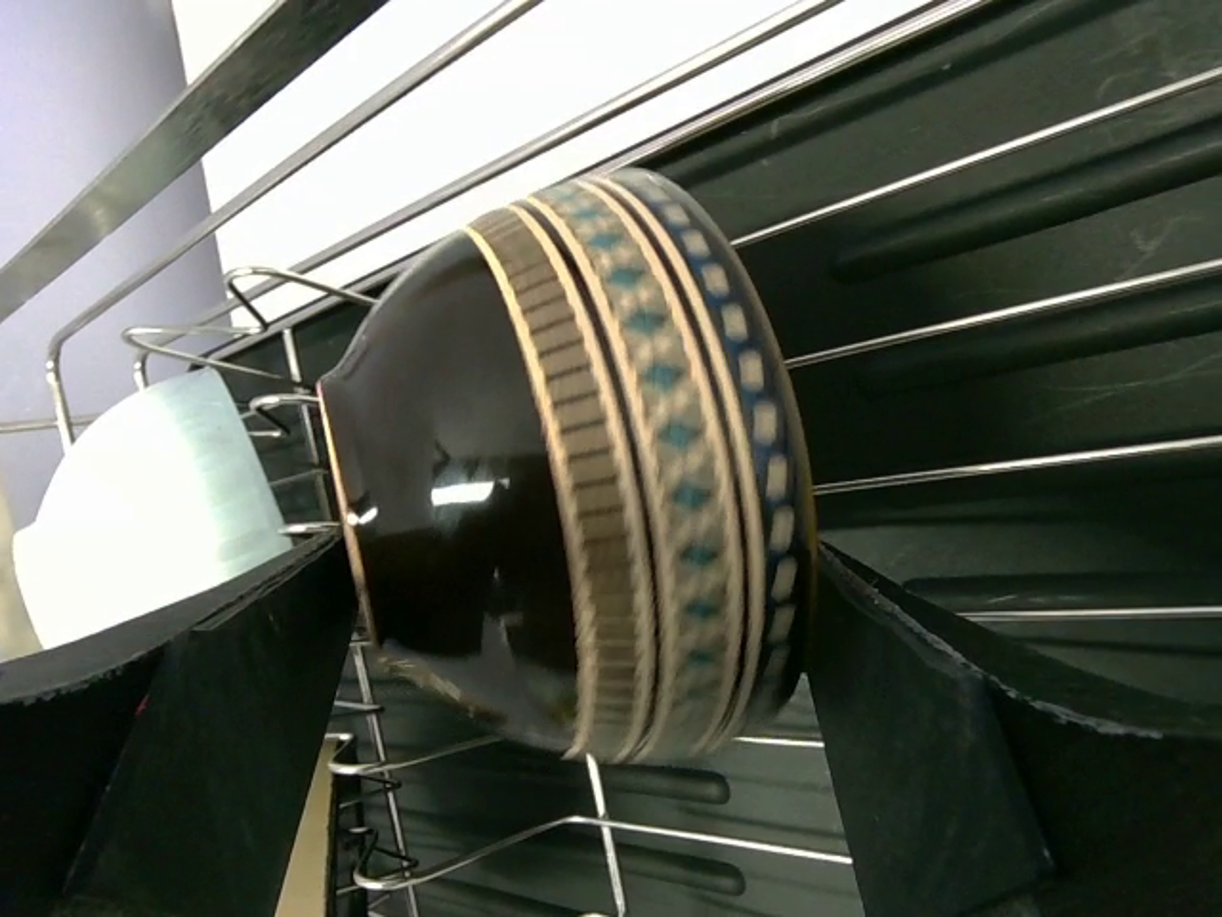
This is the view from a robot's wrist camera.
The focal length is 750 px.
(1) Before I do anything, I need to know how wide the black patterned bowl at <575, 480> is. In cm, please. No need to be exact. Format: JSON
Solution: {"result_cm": 7}
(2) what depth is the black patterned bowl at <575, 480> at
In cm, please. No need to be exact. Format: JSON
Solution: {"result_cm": 10}
